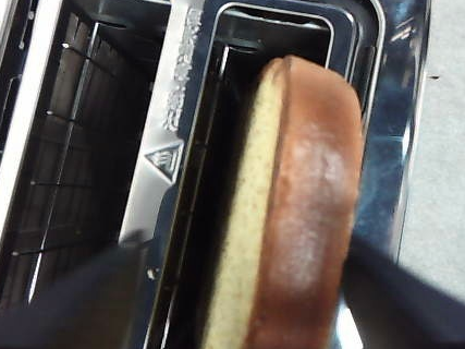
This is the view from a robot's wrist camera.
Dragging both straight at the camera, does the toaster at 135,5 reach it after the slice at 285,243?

Yes

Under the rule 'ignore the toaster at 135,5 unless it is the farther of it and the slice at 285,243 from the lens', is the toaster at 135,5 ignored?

No

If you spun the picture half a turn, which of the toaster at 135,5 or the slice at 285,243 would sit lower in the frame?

The toaster

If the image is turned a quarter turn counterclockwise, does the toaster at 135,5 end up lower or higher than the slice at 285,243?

Lower

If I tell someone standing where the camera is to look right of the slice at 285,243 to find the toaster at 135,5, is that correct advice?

No

